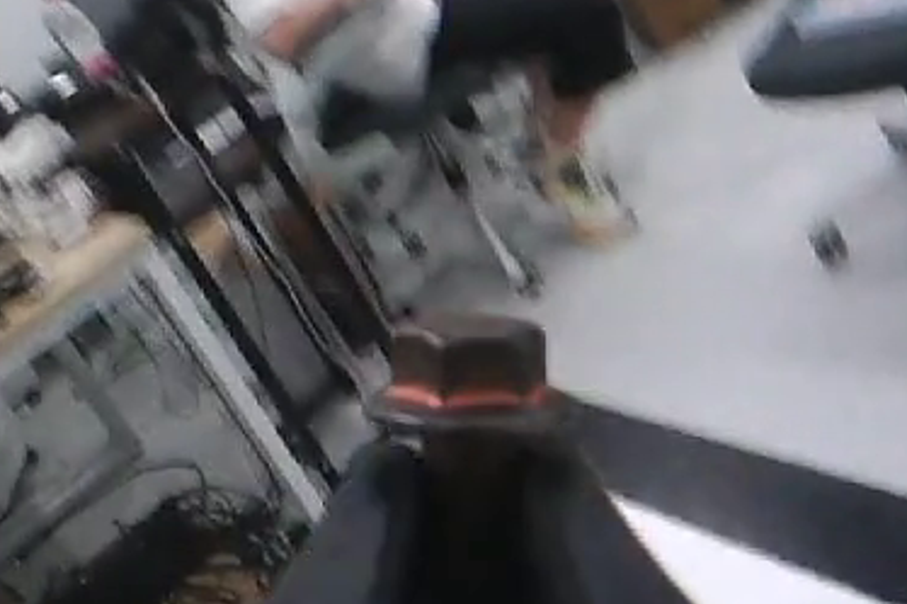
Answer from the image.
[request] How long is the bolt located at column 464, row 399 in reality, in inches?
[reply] 0.6 inches
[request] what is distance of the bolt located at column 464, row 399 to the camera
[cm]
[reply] 10.9 centimeters
